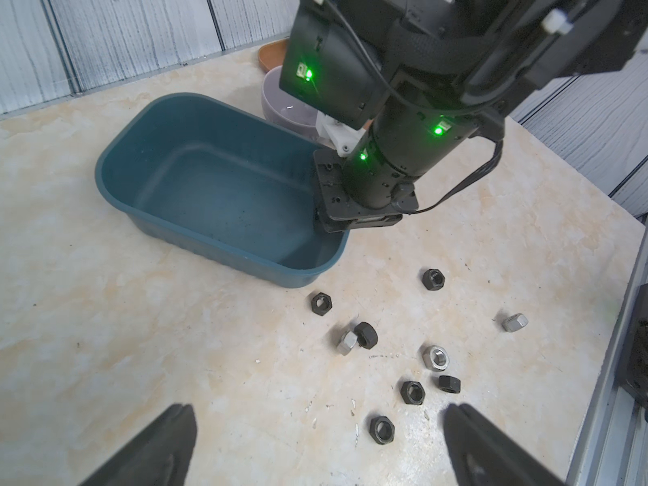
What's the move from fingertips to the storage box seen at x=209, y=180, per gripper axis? Left: 12.6 cm / up: 1.4 cm / forward: 27.6 cm.
